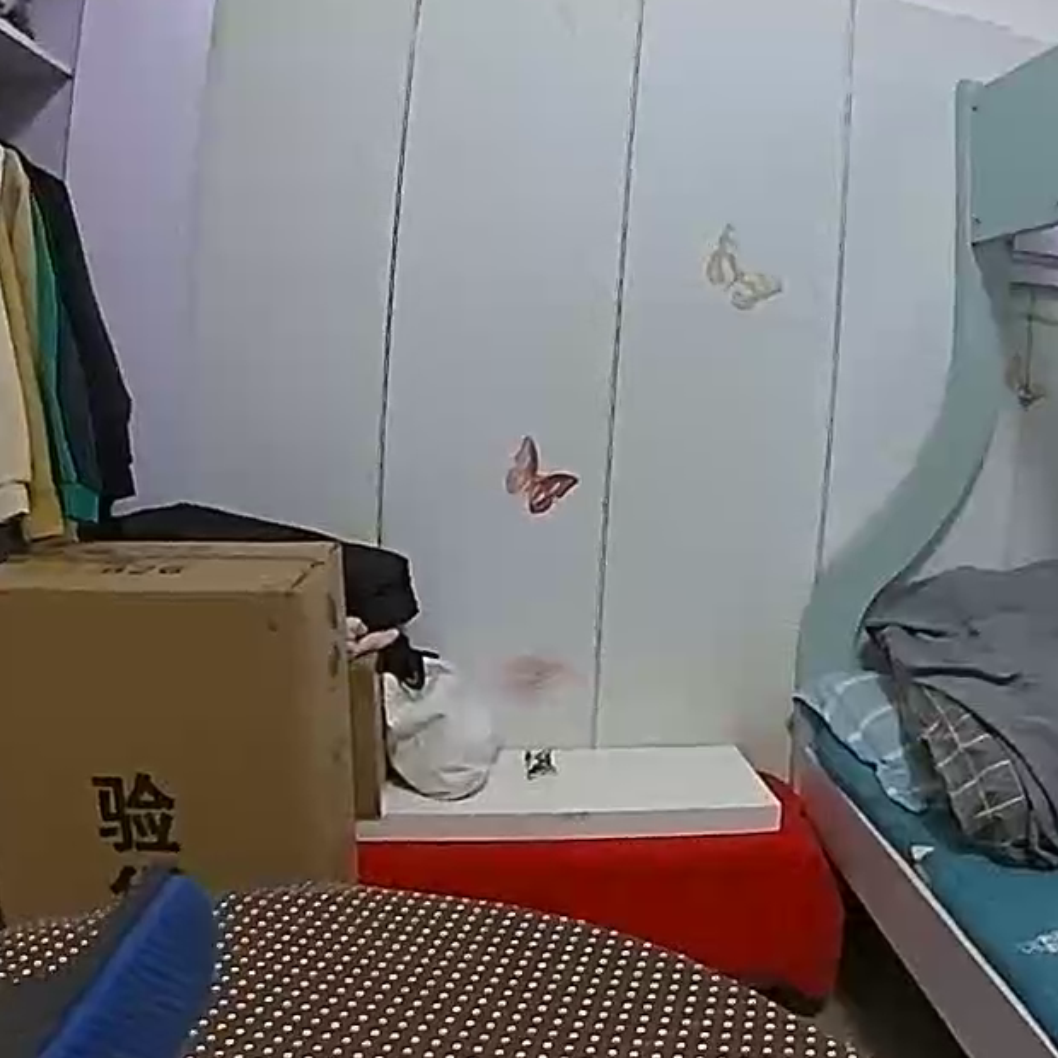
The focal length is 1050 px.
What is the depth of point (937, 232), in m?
1.870
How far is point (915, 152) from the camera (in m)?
1.839
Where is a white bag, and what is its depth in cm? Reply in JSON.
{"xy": [442, 738], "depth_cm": 166.2}
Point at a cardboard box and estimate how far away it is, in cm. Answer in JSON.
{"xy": [159, 698], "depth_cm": 111.7}
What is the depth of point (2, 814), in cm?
111.1
